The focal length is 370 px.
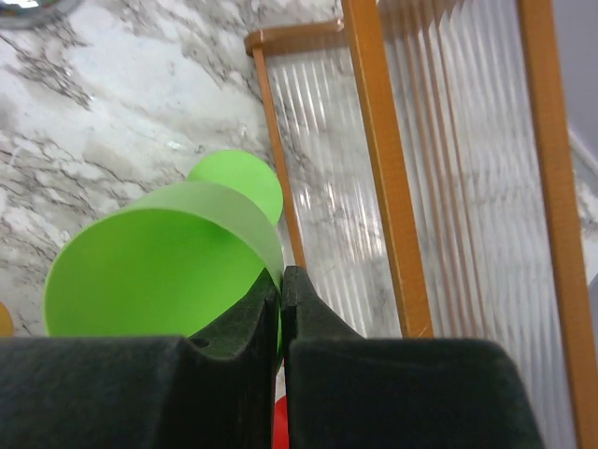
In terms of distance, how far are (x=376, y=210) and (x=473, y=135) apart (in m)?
0.14

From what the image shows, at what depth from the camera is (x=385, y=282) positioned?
0.40 meters

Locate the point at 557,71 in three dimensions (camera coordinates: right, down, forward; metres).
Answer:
(0.173, -0.104, 0.244)

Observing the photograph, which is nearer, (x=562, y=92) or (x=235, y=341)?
(x=235, y=341)

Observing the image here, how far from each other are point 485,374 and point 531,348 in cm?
50.7

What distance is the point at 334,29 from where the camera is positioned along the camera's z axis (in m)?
0.33

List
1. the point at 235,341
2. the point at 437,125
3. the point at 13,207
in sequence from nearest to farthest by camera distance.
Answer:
the point at 235,341 < the point at 13,207 < the point at 437,125

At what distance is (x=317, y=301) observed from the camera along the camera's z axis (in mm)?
102

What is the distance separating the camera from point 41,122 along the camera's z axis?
32.3 centimetres

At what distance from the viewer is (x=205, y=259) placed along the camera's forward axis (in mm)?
181

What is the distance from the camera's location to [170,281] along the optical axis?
0.17 metres

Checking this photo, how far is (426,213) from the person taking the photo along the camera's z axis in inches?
16.00

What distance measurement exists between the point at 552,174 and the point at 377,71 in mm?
142

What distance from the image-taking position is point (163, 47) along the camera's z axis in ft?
1.12

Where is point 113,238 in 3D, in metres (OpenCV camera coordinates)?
(-0.070, 0.005, 0.137)

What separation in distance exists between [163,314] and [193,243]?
0.04 metres

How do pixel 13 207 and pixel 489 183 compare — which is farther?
pixel 489 183

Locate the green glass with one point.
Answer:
[168,267]
